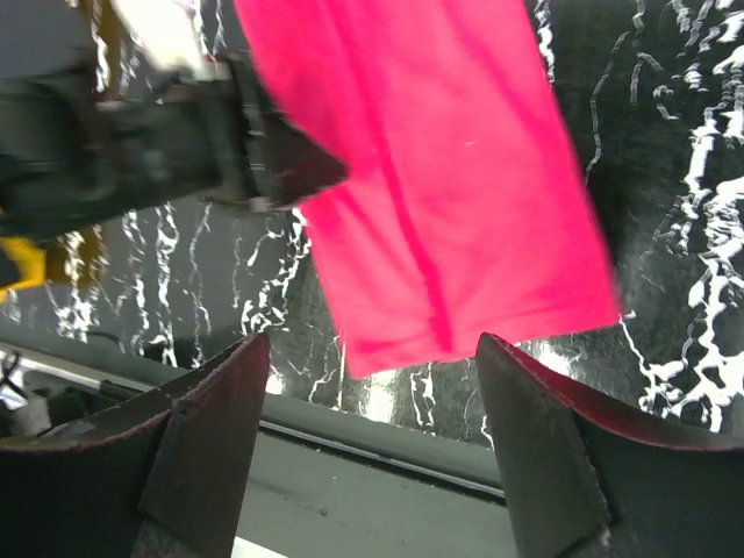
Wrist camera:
1. Along the approach direction, how far is the cloth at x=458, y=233 past the fingertips?
About 16.8 cm
2. What's the lateral misalignment of the cloth relative to the jaws?
Right: 6.4 cm
